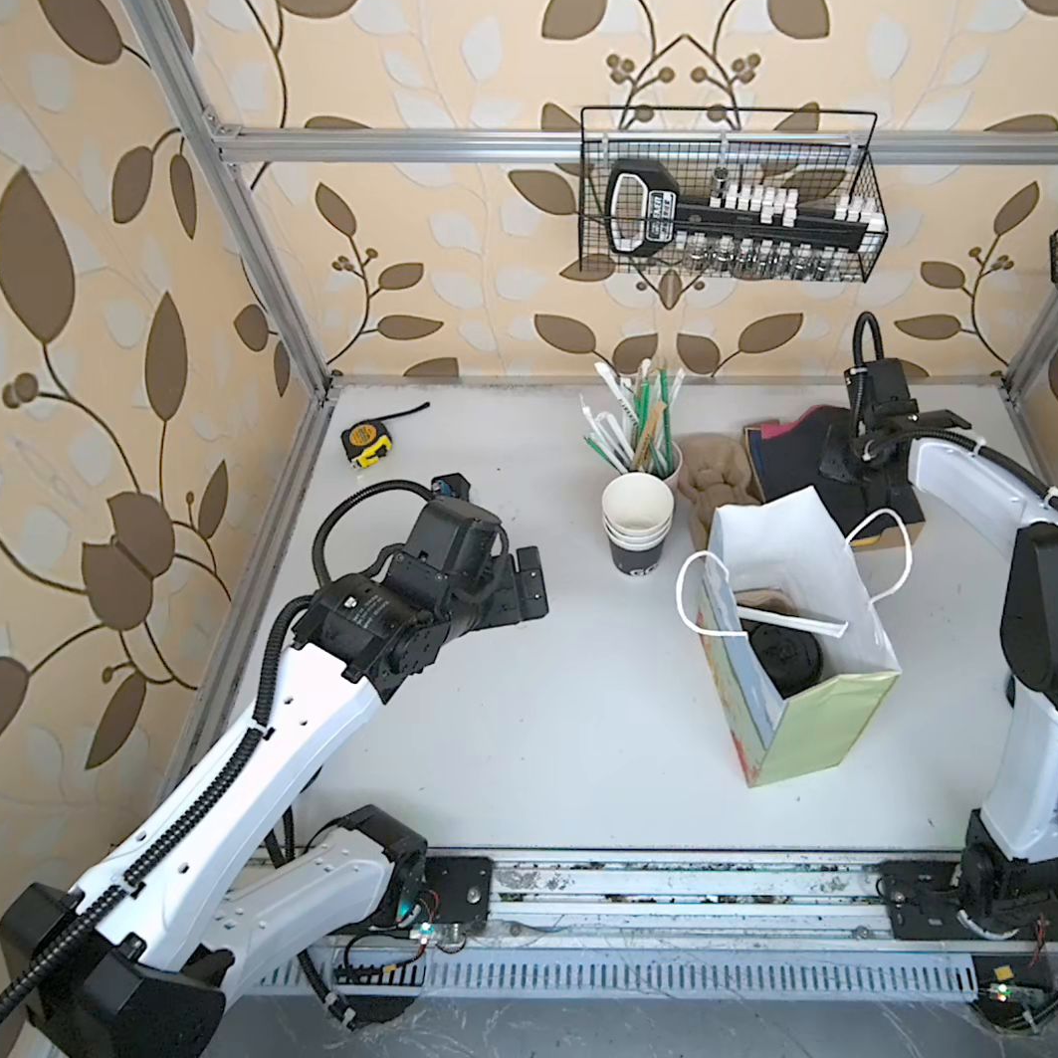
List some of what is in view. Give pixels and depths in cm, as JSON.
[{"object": "pink cup with straws", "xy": [644, 440], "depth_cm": 93.1}]
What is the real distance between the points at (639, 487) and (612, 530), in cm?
6.5
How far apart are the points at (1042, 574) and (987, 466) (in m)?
0.135
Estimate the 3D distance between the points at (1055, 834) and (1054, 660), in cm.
21.0
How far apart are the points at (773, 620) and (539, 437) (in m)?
0.346
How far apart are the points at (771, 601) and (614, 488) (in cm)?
24.0
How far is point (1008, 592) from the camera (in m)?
0.568
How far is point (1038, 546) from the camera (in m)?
0.523
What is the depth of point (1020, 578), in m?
0.546
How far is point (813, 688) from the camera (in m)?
0.633
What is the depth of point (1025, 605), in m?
0.545
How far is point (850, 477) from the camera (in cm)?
90.6
